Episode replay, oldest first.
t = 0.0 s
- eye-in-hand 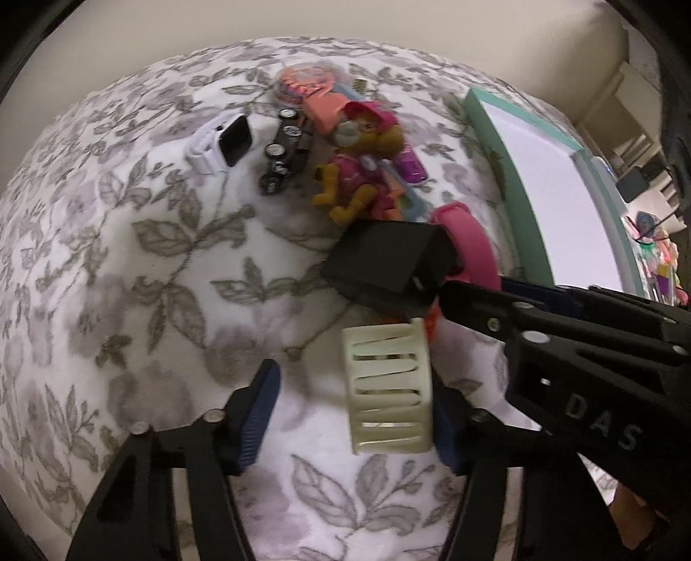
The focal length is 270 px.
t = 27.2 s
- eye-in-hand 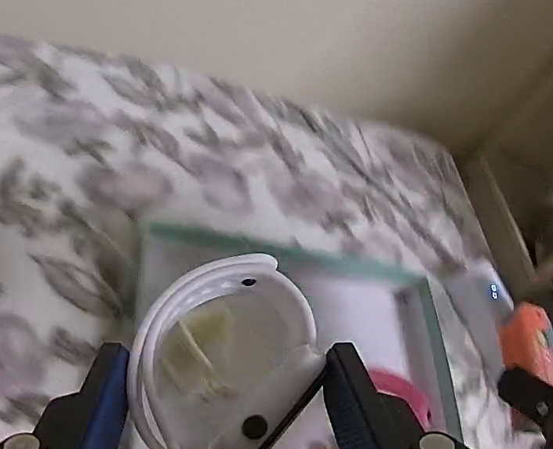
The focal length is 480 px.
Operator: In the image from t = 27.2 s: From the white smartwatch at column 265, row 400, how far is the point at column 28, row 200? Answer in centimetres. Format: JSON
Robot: {"result_cm": 25.2}
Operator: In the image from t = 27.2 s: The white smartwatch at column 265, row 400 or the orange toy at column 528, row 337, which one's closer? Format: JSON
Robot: {"result": "white smartwatch"}
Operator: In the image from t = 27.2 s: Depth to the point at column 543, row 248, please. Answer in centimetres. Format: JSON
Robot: {"result_cm": 73.3}
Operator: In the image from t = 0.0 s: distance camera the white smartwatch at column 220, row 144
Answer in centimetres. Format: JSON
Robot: {"result_cm": 14.5}
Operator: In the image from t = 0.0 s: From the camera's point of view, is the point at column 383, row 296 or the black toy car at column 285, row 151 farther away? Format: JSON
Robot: {"result": "black toy car at column 285, row 151"}
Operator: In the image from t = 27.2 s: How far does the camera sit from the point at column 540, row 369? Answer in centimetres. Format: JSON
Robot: {"result_cm": 21.8}
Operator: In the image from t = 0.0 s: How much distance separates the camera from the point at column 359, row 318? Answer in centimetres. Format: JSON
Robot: {"result_cm": 14.5}
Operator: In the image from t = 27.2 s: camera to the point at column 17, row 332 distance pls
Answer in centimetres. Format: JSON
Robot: {"result_cm": 24.1}
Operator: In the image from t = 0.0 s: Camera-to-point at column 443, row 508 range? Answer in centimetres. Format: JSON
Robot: {"result_cm": 11.3}
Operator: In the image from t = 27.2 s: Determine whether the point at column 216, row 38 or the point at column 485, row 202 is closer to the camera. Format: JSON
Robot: {"result": "point at column 216, row 38"}
